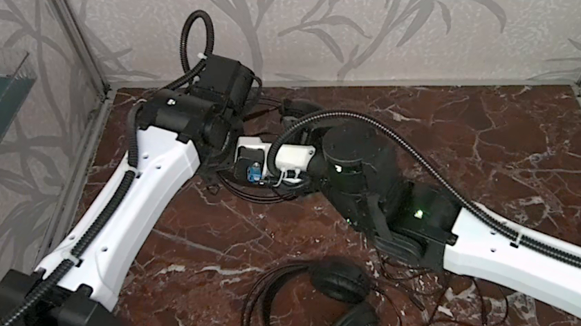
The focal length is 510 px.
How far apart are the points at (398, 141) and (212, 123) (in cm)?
20.2
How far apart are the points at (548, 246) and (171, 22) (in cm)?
92.8
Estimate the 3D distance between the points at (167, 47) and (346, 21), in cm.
42.4
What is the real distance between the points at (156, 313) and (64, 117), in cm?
51.3
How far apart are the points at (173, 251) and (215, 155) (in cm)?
42.2
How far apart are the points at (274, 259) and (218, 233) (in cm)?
12.3
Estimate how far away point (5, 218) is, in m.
0.921
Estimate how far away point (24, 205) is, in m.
0.974
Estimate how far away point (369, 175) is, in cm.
51.0
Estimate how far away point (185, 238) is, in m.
0.979
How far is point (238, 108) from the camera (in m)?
0.648
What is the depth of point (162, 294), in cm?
90.6
